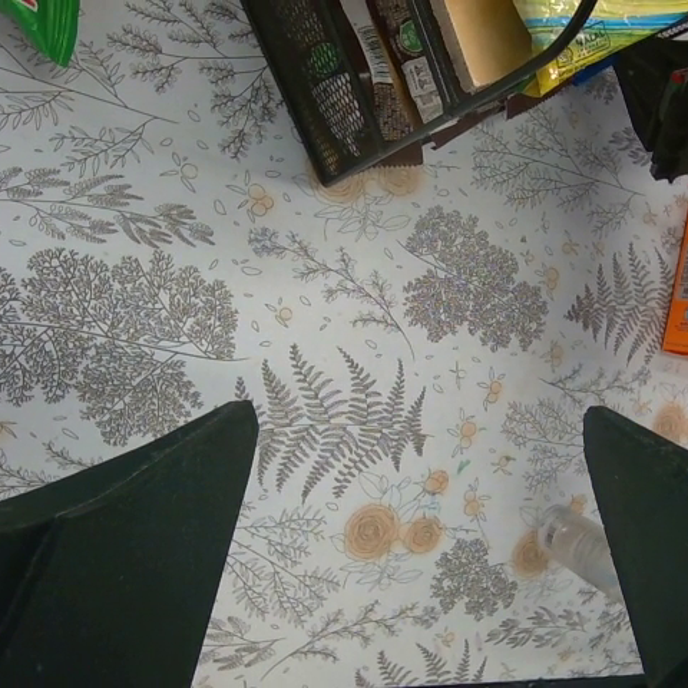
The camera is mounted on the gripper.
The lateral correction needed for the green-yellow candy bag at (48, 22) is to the left.
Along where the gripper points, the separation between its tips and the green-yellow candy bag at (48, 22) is 7.0 in.
